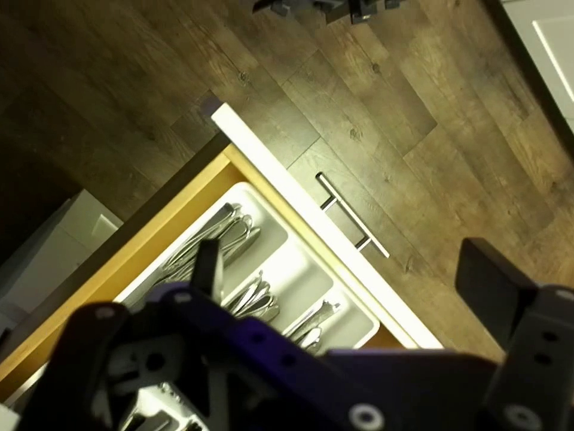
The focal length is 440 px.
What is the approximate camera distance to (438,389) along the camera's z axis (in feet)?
0.292

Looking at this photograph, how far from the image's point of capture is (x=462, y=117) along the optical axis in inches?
54.49

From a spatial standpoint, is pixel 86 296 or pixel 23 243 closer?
pixel 86 296

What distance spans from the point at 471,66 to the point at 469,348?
38.86 inches

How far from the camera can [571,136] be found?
150.4cm

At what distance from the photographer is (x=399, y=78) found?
1.296 m

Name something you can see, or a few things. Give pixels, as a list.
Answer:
- handle [353, 214]

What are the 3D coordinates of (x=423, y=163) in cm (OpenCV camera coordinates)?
(42.0, -16.3, 139.3)

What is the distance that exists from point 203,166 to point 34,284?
367 mm

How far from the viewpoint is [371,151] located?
1.338 metres

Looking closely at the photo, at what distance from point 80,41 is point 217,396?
1.172m

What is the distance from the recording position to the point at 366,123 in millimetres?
1309

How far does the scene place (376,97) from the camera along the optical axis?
1.295m

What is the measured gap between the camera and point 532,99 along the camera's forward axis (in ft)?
4.690

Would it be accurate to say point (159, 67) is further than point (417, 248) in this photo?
No

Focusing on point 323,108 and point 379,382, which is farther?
point 323,108

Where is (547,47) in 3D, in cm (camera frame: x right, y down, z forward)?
(70.1, -45.3, 123.2)

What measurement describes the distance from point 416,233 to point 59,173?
1.087 m
